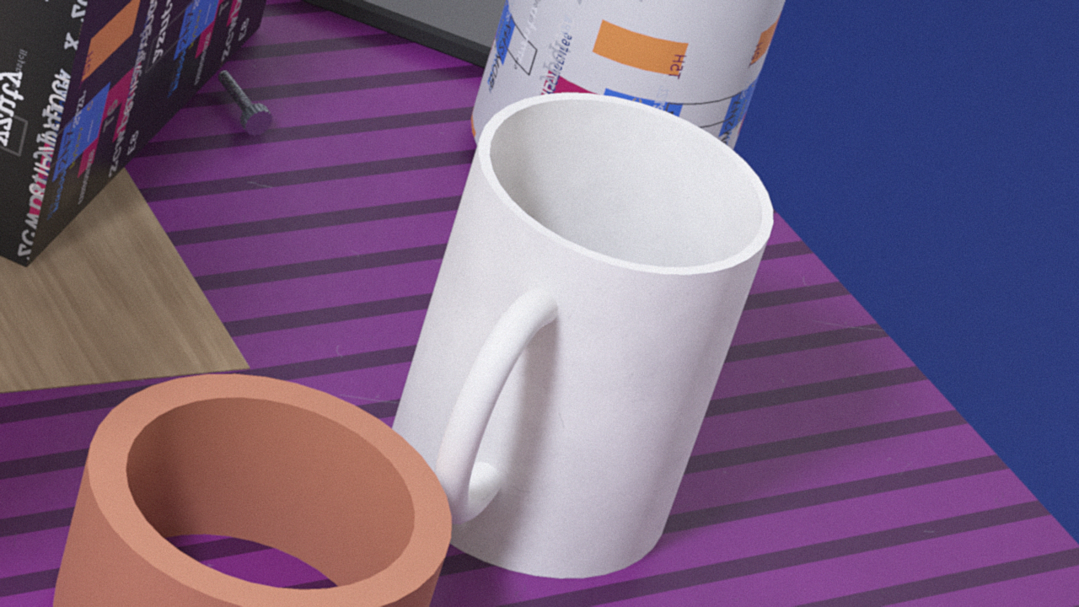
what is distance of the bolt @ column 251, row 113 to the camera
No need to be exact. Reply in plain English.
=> Approximately 121 cm.
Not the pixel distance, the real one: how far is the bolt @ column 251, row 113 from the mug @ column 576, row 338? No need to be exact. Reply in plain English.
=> ~22 cm
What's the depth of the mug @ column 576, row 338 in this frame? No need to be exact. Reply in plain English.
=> Maybe 103 cm.
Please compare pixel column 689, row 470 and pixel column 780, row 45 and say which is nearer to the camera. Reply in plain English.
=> Pixel column 689, row 470 is the nearer one.
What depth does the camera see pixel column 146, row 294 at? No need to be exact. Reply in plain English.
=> Pixel column 146, row 294 sits about 113 cm away.
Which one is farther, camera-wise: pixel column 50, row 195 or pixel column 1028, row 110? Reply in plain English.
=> Pixel column 1028, row 110 is further.
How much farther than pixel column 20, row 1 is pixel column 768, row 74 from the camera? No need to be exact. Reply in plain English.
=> About 196 cm.
